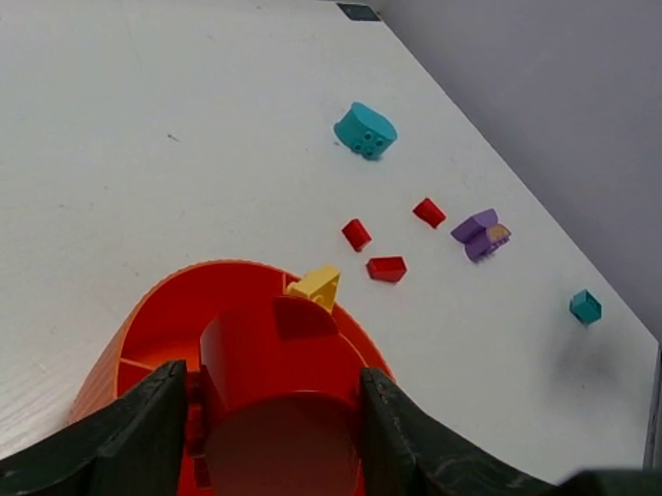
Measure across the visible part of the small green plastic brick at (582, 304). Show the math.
Real size ≈ 4.2 cm
Edge pixels: (574, 296), (598, 320)
Apparent size = √((598 − 574)² + (320 − 296)²) = 34 px
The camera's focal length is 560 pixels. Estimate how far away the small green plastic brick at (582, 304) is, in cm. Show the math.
Depth = focal length × real size ÷ apparent size = 560 × 4.2 ÷ 34 = 69.2 cm
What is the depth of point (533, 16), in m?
0.821
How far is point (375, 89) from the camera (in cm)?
71.2
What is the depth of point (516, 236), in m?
0.732
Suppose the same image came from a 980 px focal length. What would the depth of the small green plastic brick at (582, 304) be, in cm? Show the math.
Depth = focal length × real size ÷ apparent size = 980 × 4.2 ÷ 34 = 121.1 cm
